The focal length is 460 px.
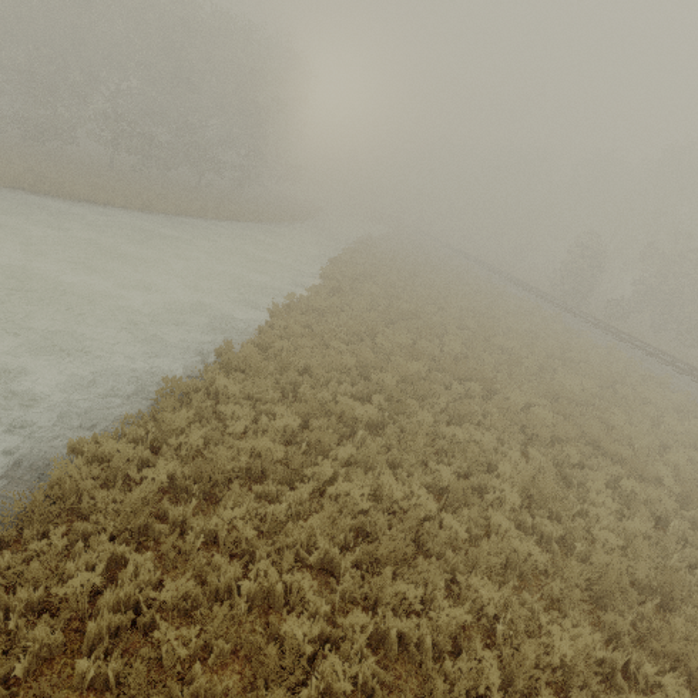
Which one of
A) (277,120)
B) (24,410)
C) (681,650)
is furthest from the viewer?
(277,120)

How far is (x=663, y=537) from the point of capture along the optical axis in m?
8.35

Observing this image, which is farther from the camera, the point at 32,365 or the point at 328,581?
the point at 32,365

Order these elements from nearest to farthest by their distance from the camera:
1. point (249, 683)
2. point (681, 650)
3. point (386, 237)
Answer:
point (249, 683) → point (681, 650) → point (386, 237)

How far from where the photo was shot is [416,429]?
979 centimetres

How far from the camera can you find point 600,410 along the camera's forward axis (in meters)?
13.2

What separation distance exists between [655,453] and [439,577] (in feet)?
31.5

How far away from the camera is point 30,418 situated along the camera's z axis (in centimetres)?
785

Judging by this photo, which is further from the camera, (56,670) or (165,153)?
(165,153)

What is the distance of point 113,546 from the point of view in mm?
5441

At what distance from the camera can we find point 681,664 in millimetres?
5732

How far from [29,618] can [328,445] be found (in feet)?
15.4

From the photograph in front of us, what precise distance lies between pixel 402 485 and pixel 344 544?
2236 millimetres

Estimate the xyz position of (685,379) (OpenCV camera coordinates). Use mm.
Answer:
(14766, 1287, 19709)

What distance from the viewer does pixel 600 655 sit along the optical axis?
5703 mm

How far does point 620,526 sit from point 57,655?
884cm

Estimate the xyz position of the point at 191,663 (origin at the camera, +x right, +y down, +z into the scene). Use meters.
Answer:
(-1.56, 3.11, 4.89)

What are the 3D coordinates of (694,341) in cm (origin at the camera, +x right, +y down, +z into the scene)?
(2025, -52, 2616)

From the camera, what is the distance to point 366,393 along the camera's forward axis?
11017 mm

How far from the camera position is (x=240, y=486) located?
737 cm

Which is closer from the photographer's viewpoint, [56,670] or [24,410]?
[56,670]
